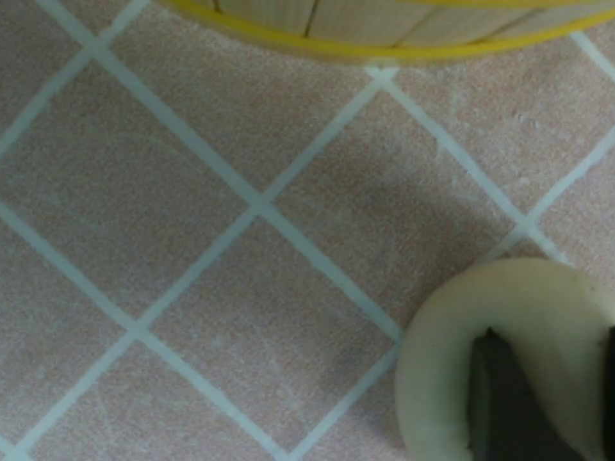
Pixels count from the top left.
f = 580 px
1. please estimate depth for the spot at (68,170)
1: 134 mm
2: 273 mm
1
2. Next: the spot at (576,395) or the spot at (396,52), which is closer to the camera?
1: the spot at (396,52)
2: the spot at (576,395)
2
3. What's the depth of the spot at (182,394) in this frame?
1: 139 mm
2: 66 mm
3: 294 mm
1
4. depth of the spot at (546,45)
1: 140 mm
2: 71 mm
1
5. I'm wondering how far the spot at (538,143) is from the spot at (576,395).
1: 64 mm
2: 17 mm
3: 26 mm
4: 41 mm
1
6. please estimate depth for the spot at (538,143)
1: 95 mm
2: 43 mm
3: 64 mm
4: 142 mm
4
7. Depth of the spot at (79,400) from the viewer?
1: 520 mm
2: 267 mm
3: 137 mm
3
